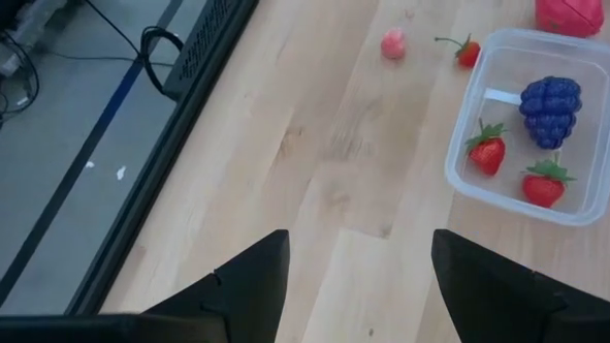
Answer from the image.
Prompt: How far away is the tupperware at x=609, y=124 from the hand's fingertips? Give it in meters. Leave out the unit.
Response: 0.28

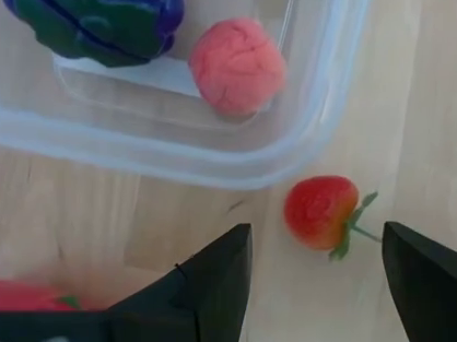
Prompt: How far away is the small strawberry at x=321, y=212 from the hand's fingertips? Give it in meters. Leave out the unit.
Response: 0.01

